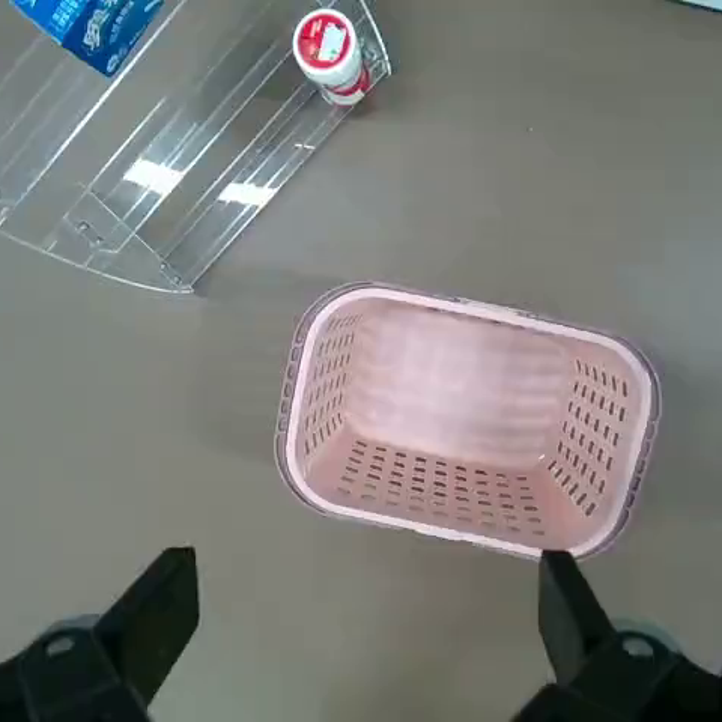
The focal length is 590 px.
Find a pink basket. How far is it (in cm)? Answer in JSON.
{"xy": [467, 420], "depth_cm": 64.7}
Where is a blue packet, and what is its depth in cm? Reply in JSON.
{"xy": [84, 23], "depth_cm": 36.8}
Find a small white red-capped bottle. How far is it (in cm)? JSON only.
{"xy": [327, 50], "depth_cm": 48.4}
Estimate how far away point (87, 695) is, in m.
0.079
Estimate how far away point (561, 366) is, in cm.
62.5
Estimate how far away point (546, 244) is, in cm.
61.8
